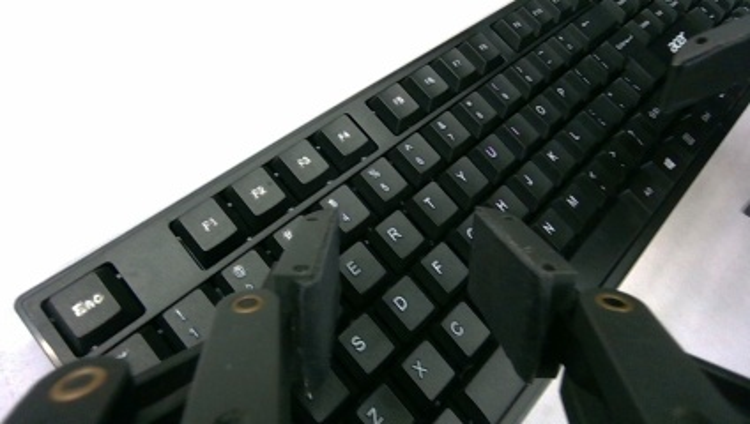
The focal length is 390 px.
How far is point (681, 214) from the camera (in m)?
0.20
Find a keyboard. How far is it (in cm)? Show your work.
Location: (459, 136)
Opposite edges: (348, 101), (529, 403)
Size in pixels = √((529 − 348)² + (403 − 101)²) = 352 px
Real size ≈ 12.7 cm
Distance from the camera = focal length × real size ÷ size in pixels = 390 × 12.7 ÷ 352 = 14.1 cm
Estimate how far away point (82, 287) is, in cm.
10.6
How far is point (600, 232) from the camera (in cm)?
15.7
